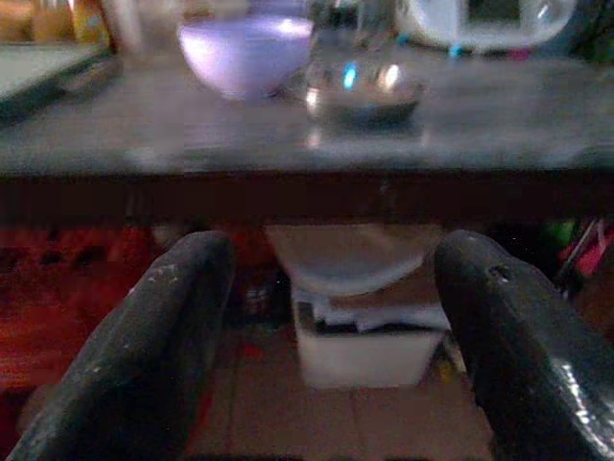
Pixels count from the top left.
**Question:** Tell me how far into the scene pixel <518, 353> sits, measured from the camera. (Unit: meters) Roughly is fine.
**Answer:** Pixel <518, 353> sits about 0.06 meters away.

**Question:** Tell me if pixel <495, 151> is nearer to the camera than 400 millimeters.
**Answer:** yep

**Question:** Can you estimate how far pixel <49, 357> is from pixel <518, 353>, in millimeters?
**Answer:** It comes to 580 millimeters.

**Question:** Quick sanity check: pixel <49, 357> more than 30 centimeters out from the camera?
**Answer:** yep

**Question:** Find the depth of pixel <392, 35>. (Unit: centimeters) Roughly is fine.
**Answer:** 80 centimeters from the camera.

